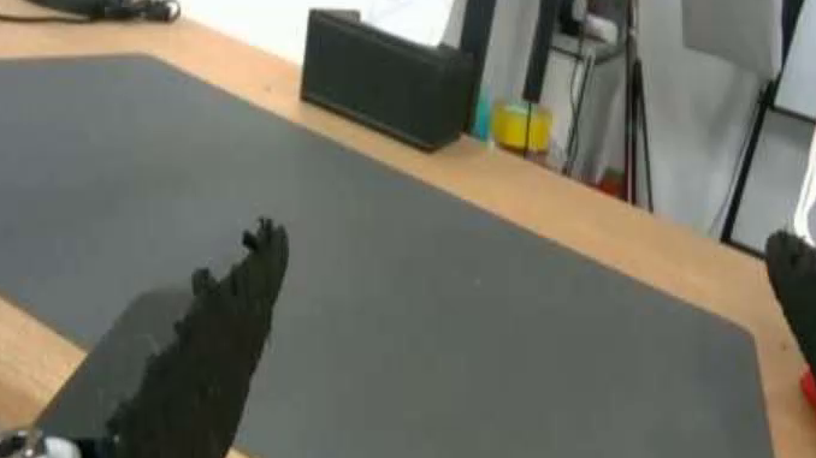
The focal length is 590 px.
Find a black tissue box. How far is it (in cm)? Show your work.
Location: (406, 89)
Opposite edges: (306, 50), (470, 110)
Apparent size = sqrt((470 - 306)^2 + (110 - 50)^2) = 175 px
Physical size ≈ 23.8 cm
Depth = focal length * physical size / apparent size = 590 * 23.8 / 175 = 80.2 cm
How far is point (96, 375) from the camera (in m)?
0.08
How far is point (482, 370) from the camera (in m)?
0.41
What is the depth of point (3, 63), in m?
0.63
